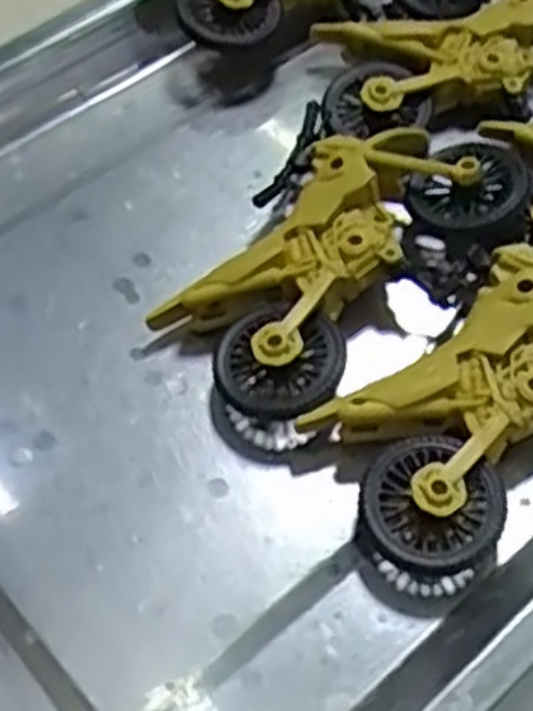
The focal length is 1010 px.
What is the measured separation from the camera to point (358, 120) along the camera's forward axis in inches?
13.70

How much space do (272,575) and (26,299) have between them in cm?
11.8

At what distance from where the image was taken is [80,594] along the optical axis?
0.27 meters

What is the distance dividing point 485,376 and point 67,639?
0.431 feet

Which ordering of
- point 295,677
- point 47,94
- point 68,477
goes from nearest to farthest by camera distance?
1. point 295,677
2. point 68,477
3. point 47,94

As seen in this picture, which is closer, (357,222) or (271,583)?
(271,583)

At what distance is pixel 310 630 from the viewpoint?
10.30 inches

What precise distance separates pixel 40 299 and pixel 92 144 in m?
0.07

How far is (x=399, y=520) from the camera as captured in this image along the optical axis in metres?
0.27

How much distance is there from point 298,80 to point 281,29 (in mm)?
19

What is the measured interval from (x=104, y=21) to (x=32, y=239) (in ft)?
0.31

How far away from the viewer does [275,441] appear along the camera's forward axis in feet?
0.95

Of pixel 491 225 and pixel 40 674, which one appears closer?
pixel 40 674

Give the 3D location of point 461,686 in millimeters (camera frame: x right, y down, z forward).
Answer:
(45, 77, 234)

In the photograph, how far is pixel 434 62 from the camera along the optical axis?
35.0cm

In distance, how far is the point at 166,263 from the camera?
0.33 metres

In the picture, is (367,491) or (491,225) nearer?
(367,491)

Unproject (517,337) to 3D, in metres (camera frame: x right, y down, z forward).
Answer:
(0.071, -0.005, 0.283)

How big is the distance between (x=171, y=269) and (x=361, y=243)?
6.7 cm

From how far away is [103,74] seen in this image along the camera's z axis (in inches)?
14.38

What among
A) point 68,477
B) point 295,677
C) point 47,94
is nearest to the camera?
point 295,677

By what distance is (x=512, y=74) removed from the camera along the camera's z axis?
0.34 m

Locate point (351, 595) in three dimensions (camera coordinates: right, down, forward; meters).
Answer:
(0.023, 0.064, 0.268)
